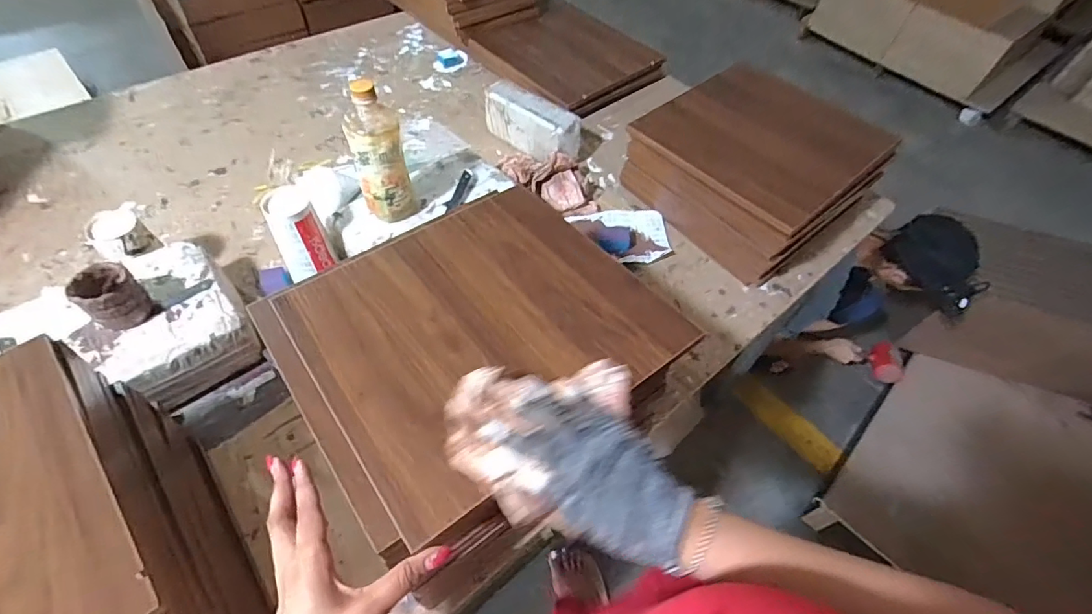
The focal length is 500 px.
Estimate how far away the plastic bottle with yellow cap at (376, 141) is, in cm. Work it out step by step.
Opposite edges: (356, 78), (401, 220)
True span ~ 20.9 cm
Span in the image = sqrt((401 - 356)**2 + (220 - 78)**2) = 149 px
Distance = focal length * true span / span in the image = 500 * 20.9 / 149 = 70.1 cm
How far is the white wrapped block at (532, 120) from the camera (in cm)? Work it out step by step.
Opposite edges: (484, 102), (580, 147)
True span ~ 21.2 cm
Span in the image = sqrt((580 - 484)**2 + (147 - 102)**2) = 106 px
Distance = focal length * true span / span in the image = 500 * 21.2 / 106 = 100.0 cm
